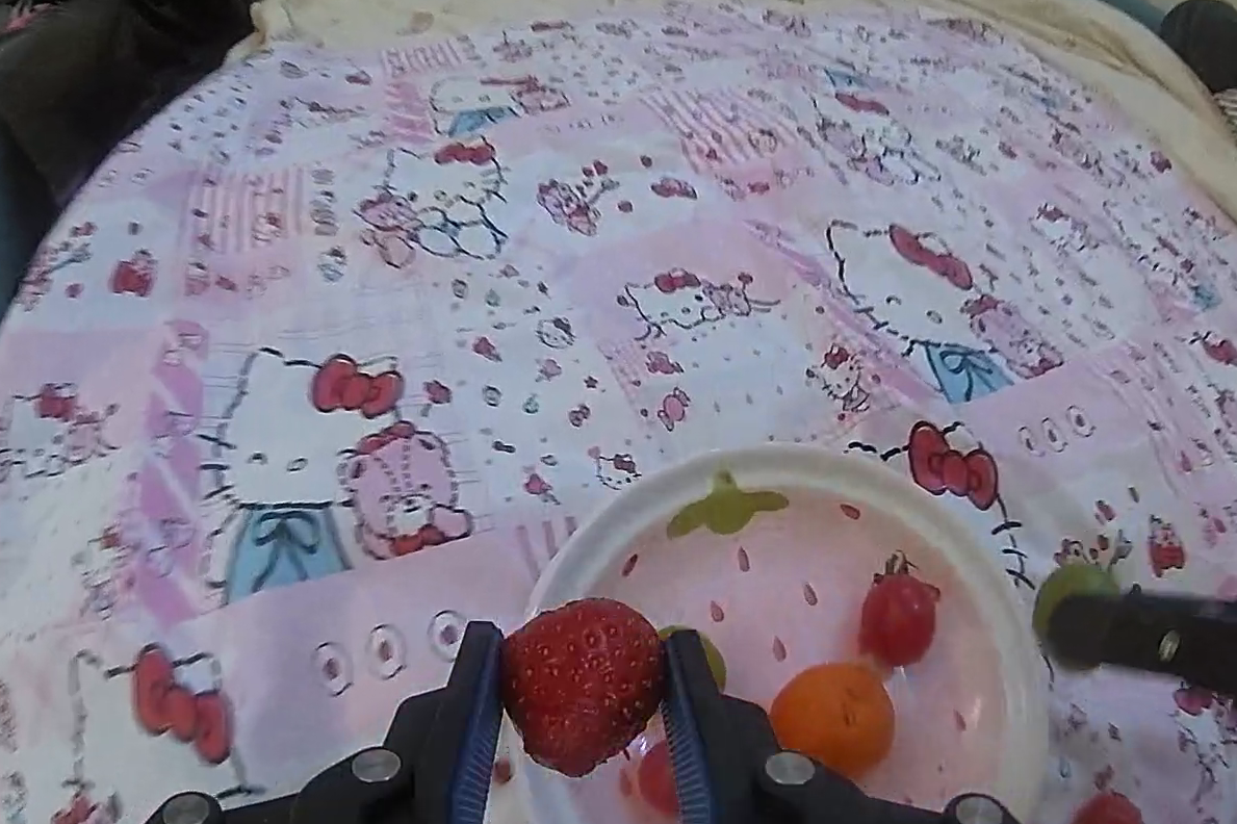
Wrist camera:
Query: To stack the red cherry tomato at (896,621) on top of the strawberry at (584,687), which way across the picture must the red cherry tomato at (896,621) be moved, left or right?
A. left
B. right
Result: A
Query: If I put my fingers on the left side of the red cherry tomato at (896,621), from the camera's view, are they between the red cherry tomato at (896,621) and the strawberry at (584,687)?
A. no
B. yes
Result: B
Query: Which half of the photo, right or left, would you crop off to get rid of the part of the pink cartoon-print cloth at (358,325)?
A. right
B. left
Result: B
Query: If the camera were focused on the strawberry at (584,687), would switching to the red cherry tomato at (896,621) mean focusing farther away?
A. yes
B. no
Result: A
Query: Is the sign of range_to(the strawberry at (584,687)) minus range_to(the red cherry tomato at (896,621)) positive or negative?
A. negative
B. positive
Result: A
